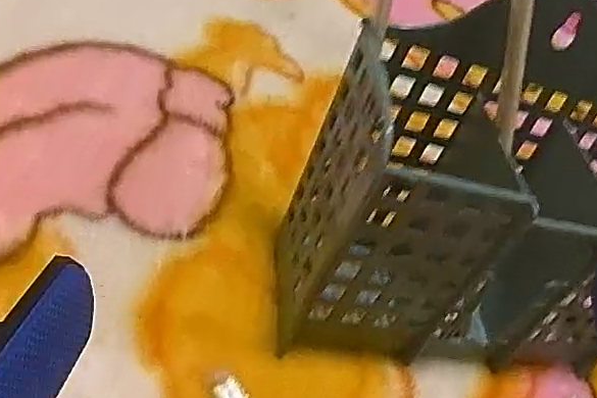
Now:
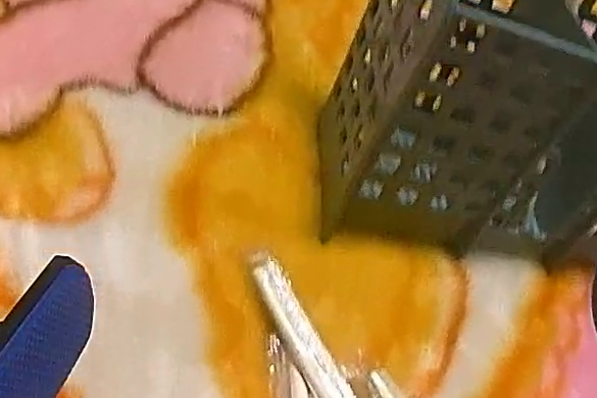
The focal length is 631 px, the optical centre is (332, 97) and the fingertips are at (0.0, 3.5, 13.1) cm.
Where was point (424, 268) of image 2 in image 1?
[372, 377]
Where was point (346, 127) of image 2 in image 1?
[298, 251]
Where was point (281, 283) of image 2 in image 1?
out of view
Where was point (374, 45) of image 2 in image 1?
[330, 163]
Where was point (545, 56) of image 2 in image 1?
[473, 200]
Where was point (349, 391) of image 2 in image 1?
out of view
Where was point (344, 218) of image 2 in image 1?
[296, 337]
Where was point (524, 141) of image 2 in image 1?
[459, 269]
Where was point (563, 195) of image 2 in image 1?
[505, 306]
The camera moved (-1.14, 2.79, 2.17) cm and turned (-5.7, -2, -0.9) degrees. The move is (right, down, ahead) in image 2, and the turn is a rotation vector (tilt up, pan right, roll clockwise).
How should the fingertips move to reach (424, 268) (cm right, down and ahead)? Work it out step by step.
In image 1: (372, 377)
Lens distortion: too large to triangulate
Estimated depth: about 24.1 cm
Right of the camera: about 3.6 cm
Down from the camera: about 6.8 cm
From the fingertips = (right, down, depth) - fingertips = (3.6, 6.8, 24.1) - (0.0, 3.5, 13.1) = (3.6, 3.3, 11.0) cm
Between the fingers? no
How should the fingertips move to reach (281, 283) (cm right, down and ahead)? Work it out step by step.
In image 1: out of view, so can't triangulate
Estimated depth: about 20.4 cm
Right of the camera: about -1.7 cm
Down from the camera: about 6.2 cm
From the fingertips = (right, down, depth) - fingertips = (-1.7, 6.2, 20.4) - (0.0, 3.5, 13.1) = (-1.7, 2.7, 7.3) cm
Between the fingers? no
